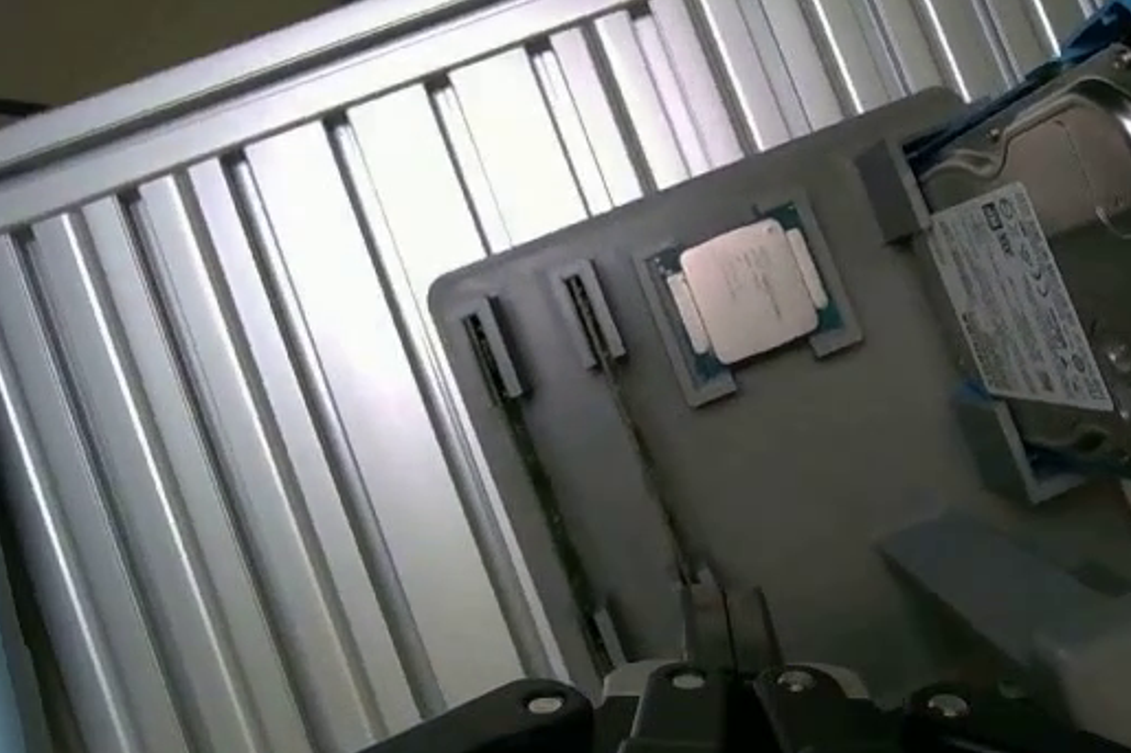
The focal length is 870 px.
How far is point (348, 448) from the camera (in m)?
0.310
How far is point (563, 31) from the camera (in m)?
0.322
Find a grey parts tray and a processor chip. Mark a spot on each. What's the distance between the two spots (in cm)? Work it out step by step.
Grey parts tray: at (800, 453), depth ≈ 30.6 cm
Processor chip: at (756, 308), depth ≈ 29.6 cm
Offset across the image ≈ 5.4 cm
Depth offset = 30.6 - 29.6 = 1.0 cm
Distance = √(offset across the image² + depth offset²) = √(5.4² + 1.0²) = 5.5 cm
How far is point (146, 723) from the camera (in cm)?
29.7
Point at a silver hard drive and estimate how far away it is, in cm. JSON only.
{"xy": [1092, 299], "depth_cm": 20.3}
